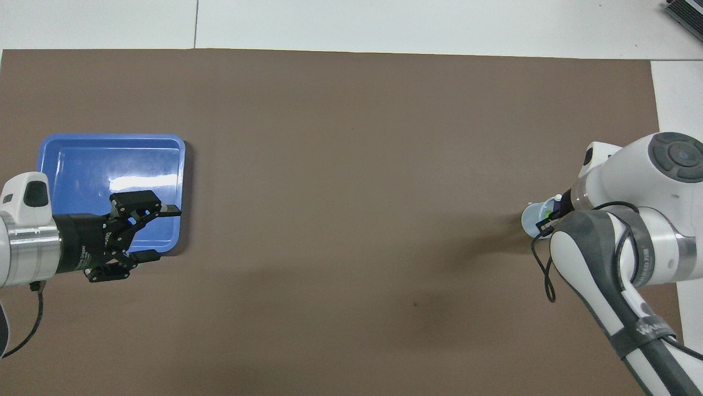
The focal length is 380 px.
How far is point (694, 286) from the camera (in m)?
0.858
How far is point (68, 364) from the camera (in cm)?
81.8
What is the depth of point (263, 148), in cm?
89.5
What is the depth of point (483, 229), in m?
0.878
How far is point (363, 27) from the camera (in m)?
0.943
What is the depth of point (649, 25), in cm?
96.0
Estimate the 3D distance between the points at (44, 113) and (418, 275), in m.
0.969
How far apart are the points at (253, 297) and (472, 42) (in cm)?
81.3
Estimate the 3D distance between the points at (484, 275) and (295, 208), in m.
0.462
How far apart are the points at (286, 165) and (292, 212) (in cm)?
11.2
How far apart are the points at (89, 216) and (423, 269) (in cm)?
64.2
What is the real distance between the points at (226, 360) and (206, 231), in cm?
28.6
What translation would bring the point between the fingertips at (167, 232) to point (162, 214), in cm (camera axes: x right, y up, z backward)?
1.6, 3.1, 4.6
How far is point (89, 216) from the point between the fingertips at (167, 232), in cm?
12.8
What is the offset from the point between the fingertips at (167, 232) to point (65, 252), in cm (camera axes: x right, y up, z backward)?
-5.1, -1.1, 15.3
